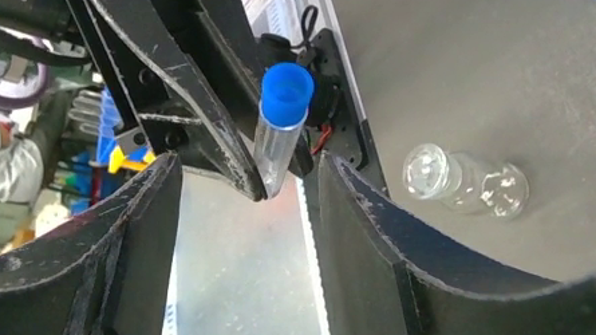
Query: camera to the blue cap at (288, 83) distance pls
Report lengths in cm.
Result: 12.8
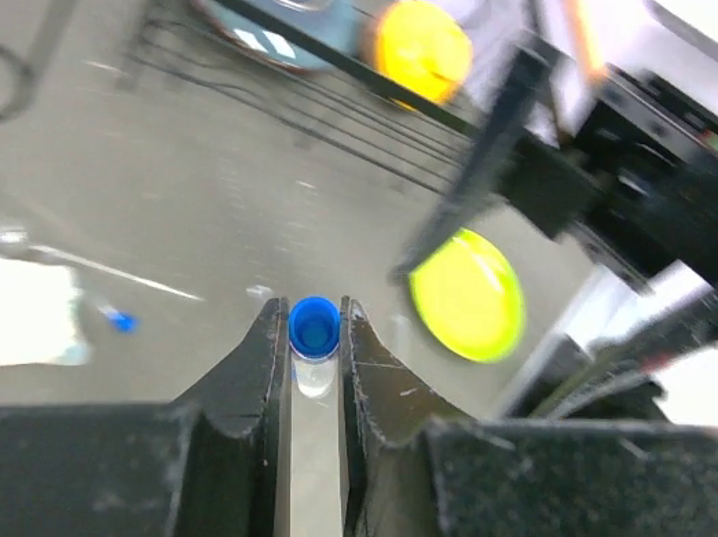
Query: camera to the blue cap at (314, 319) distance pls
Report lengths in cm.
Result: 12.5
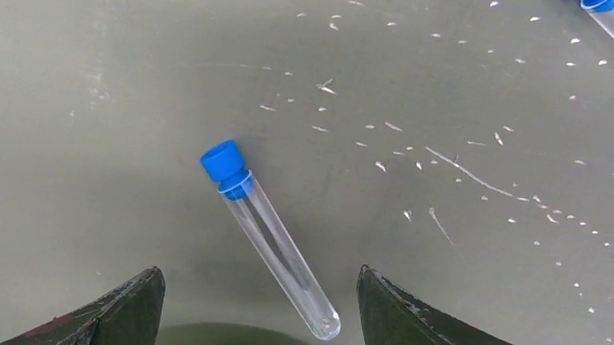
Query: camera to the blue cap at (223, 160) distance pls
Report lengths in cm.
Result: 13.4
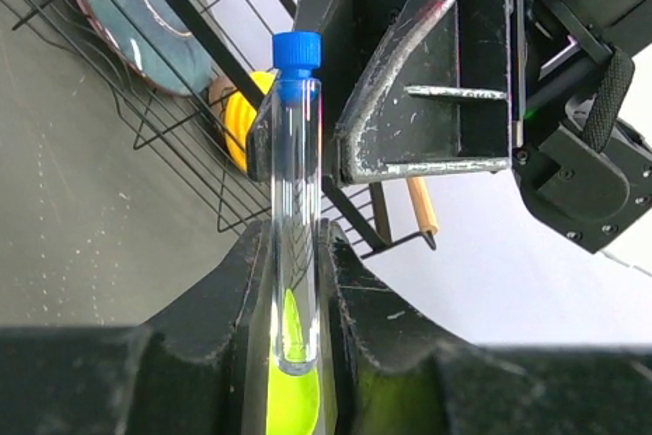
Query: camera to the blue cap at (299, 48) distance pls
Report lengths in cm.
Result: 13.6
